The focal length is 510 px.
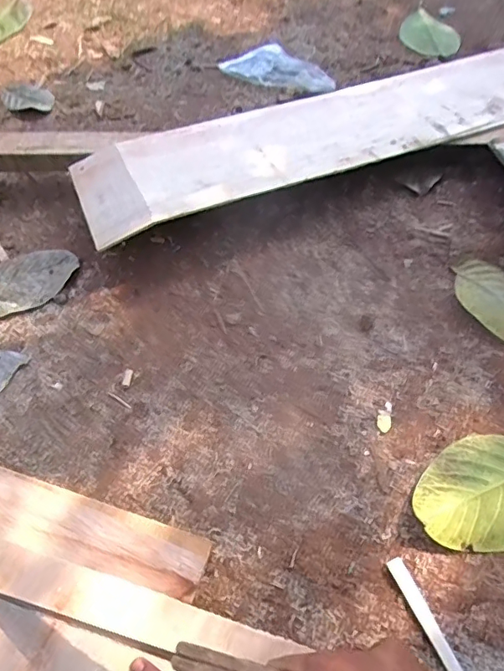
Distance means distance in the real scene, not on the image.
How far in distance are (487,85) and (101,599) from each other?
1.01 m

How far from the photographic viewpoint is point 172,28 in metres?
1.18

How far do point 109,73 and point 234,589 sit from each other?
102.8 centimetres

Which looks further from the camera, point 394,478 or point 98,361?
point 98,361

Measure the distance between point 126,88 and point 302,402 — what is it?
785mm

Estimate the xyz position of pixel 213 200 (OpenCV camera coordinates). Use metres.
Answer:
(-0.055, -0.197, 0.744)

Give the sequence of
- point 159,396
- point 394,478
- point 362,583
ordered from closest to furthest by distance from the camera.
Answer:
point 362,583 → point 394,478 → point 159,396

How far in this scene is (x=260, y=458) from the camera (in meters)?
0.61

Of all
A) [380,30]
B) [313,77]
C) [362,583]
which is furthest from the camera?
[380,30]

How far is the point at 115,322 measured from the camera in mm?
728

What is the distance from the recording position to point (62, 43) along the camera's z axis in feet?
3.76

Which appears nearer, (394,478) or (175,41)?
(394,478)

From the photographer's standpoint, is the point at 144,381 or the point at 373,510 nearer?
the point at 373,510

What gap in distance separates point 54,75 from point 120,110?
0.21m

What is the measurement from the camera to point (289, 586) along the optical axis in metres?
0.53

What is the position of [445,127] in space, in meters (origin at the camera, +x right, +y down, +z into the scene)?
(0.323, -0.346, 0.852)

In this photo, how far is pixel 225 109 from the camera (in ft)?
3.31

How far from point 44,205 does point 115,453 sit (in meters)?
0.47

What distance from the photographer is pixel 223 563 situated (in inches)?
21.52

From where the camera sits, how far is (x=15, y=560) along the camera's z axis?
483 millimetres

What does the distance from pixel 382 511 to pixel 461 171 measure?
57.1 centimetres

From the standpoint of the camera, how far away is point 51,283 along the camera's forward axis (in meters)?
0.76

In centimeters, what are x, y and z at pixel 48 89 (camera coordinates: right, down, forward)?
(-41.1, -49.7, 103.4)
